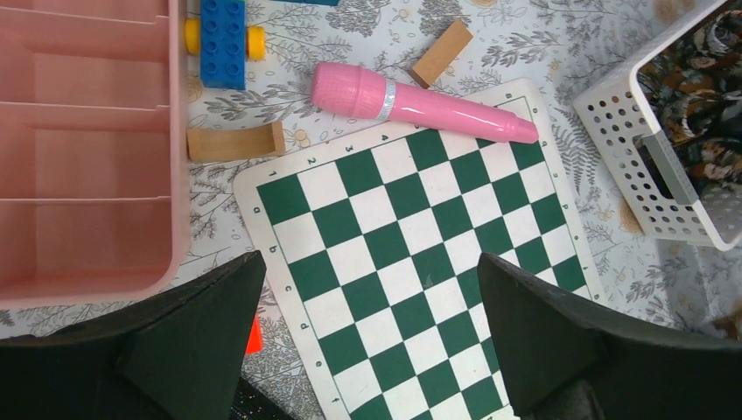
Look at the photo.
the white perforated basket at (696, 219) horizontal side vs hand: Right
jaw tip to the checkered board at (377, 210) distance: 212 mm
